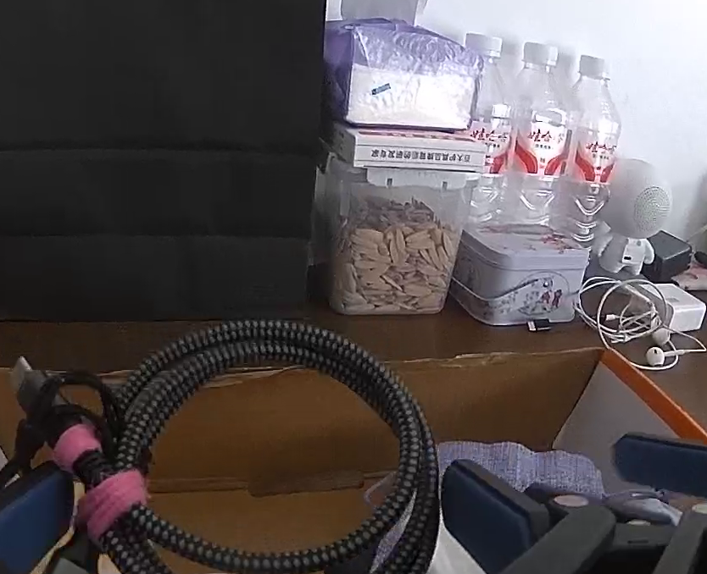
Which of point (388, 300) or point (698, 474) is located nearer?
point (698, 474)

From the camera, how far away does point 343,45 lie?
0.404m

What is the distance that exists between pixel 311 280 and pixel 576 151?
28.7cm

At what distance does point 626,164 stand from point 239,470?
20.26 inches

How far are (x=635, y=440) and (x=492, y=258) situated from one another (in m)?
0.313

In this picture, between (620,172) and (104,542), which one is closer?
(104,542)

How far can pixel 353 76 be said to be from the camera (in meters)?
0.403

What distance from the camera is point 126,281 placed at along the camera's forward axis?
439 millimetres

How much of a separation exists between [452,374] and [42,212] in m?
0.300

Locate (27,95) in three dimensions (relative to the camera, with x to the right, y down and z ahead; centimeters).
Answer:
(-21.6, -13.4, 37.5)

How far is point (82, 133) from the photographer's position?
0.396 meters

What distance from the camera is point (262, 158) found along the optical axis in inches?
16.88

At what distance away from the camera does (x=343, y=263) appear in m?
0.479

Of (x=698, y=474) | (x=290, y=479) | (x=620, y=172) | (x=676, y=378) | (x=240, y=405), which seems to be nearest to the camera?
(x=698, y=474)

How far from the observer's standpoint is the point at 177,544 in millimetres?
121

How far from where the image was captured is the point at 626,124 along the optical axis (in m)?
0.633

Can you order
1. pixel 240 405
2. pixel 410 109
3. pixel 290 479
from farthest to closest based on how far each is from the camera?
pixel 410 109, pixel 290 479, pixel 240 405

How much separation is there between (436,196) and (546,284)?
12.6 centimetres

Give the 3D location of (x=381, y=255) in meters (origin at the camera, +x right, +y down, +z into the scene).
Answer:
(0.022, -0.024, 0.478)

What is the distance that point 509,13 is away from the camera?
21.64 inches

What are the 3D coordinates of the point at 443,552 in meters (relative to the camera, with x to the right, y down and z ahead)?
(0.032, 0.086, 0.193)

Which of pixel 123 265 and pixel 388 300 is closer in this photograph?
pixel 123 265

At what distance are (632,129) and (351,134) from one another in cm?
39.3
